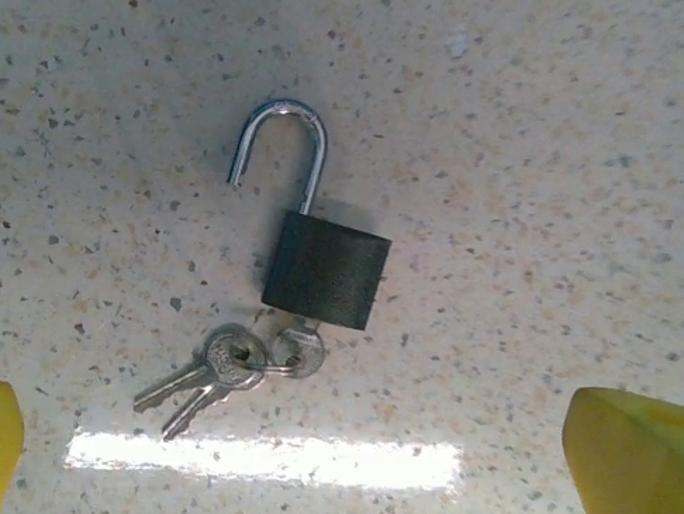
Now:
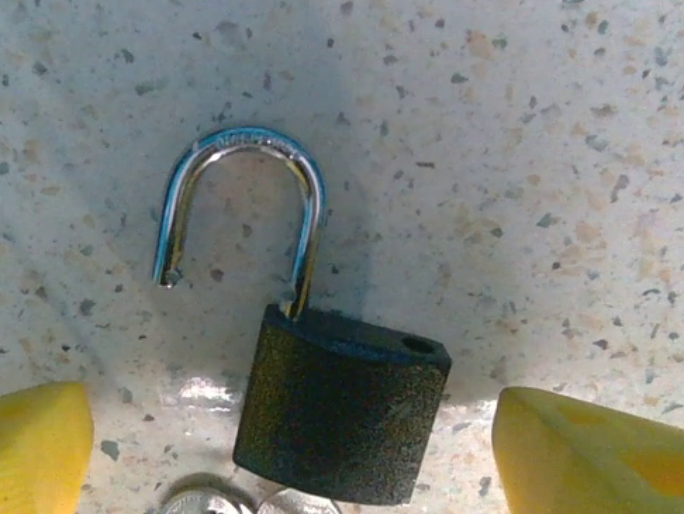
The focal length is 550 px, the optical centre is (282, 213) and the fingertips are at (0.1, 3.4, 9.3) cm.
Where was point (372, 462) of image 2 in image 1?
[347, 298]
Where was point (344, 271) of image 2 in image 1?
[330, 194]
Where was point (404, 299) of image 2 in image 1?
[363, 214]
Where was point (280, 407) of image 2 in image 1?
[295, 263]
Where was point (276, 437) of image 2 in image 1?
[292, 281]
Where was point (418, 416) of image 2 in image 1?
[373, 271]
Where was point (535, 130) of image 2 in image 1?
[436, 123]
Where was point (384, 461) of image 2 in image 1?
[353, 298]
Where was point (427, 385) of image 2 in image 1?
[378, 252]
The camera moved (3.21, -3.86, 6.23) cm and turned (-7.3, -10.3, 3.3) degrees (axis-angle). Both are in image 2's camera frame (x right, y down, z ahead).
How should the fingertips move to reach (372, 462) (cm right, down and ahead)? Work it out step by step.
In image 1: (347, 298)
Lens distortion: small
Without the rotation = (347, 298) rotated by (7.3, 10.3, -3.3) degrees = (452, 222)
Disparity in y = 222 − 462 = -240 px
Pixels from centre = 222 − 213 = 9 px
Depth = (focal length × move down − pixels from centre × move ahead) ÷ disparity = (550 × (-3.86) − 9 × 6.23) ÷ (-240) = (-2123 − 56.07) ÷ (-240) = -2179.07 ÷ (-240) = 9.1 cm
Right of the camera = (x − centre x) × depth ÷ focal length = (372 − 282) × 9.1 ÷ 550 = 1.5 cm
Down from the camera = (y − centre y) × depth ÷ focal length = (462 − 213) × 9.1 ÷ 550 = 4.1 cm
From the fingertips = (right, down, depth) − fingertips = (1.5, 4.1, 9.1) − (0.1, 3.4, 9.3) = (1.4, 0.7, -0.2) cm
Between the fingers? yes
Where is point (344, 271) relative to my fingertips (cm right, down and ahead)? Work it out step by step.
In image 1: (330, 194)
Lens distortion: small
Without the rotation = (330, 194) rotated by (7.3, 10.3, -3.3) degrees = (430, 115)
Disparity in y = 115 − 271 = -156 px
Pixels from centre = 115 − 213 = -98 px
Depth = (focal length × move down − pixels from centre × move ahead) ÷ disparity = (550 × (-3.86) − (-98) × 6.23) ÷ (-156) = (-2123 − (-610.54)) ÷ (-156) = -1512.46 ÷ (-156) = 9.7 cm
Right of the camera = (x − centre x) × depth ÷ focal length = (344 − 282) × 9.7 ÷ 550 = 1.1 cm
Down from the camera = (y − centre y) × depth ÷ focal length = (271 − 213) × 9.7 ÷ 550 = 1.0 cm
From the fingertips = (right, down, depth) − fingertips = (1.1, 1.0, 9.7) − (0.1, 3.4, 9.3) = (1.0, -2.4, 0.4) cm
Between the fingers? no
